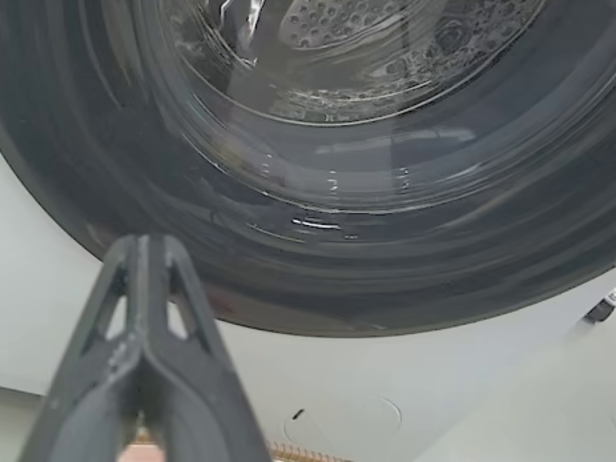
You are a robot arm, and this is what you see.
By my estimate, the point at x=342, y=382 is 60 centimeters from the camera.
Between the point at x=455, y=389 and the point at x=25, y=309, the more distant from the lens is the point at x=455, y=389.
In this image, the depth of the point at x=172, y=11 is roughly 38 centimeters.
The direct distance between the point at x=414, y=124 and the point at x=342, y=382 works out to 25 centimeters.
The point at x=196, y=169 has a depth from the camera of 42 centimeters.
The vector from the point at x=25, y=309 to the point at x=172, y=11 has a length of 26 centimeters.
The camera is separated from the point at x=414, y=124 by 48 centimeters.
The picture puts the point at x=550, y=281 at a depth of 51 centimeters.
